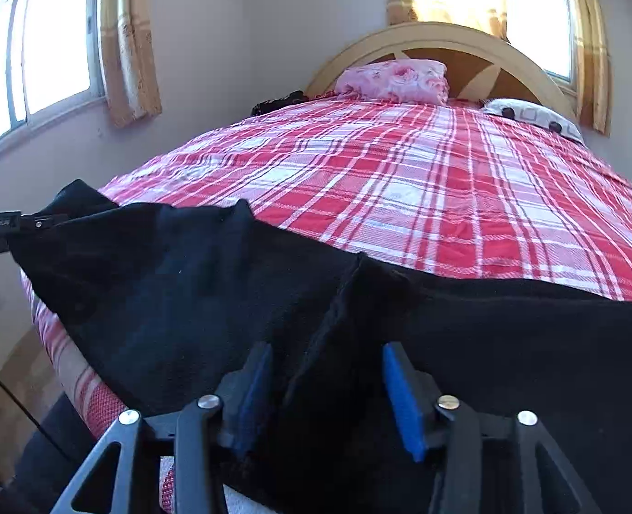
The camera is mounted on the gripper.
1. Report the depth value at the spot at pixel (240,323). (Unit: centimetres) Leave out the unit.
14.3
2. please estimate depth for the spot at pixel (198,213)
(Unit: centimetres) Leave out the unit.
21.6
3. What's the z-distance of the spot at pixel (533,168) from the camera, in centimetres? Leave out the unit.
38.4
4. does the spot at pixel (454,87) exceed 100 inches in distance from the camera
Nope.
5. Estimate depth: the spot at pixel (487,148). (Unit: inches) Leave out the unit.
18.6
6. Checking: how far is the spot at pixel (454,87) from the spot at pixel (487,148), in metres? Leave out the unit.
1.307
